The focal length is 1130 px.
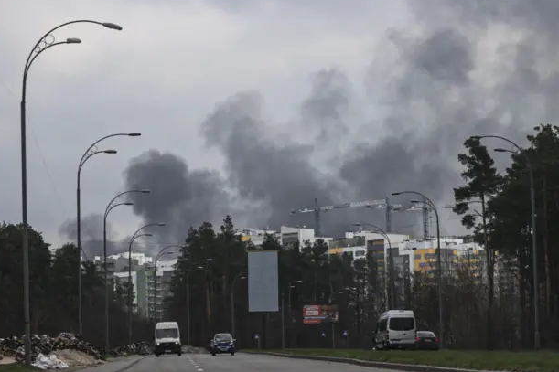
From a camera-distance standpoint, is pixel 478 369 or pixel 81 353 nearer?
pixel 478 369

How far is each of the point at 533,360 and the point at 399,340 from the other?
1311 inches

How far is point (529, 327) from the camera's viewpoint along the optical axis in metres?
79.1

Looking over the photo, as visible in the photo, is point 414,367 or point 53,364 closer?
point 414,367

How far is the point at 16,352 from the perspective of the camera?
4741cm

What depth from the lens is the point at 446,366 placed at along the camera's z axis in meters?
31.1

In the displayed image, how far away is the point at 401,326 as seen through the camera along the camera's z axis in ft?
208

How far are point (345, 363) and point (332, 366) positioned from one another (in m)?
3.81

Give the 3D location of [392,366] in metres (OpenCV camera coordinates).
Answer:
(3.64, 5.86, 36.67)

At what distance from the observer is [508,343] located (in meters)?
76.1

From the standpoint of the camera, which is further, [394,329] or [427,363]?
[394,329]

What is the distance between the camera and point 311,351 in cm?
7210

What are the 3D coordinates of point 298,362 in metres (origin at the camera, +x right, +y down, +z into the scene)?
(0.80, 7.38, 47.39)

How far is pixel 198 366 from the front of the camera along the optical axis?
44.4 metres

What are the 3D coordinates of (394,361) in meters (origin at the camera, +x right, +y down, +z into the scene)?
(3.90, 5.94, 38.30)

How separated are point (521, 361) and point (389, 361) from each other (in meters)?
9.63

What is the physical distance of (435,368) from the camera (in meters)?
31.0

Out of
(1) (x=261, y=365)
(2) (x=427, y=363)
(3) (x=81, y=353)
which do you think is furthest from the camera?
(3) (x=81, y=353)

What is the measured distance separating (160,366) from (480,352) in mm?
13050

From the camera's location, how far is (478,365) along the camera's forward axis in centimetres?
3006

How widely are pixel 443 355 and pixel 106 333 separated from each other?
41588 mm

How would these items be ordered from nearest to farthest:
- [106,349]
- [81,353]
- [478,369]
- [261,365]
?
[478,369], [261,365], [81,353], [106,349]

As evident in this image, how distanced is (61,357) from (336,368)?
19.2m
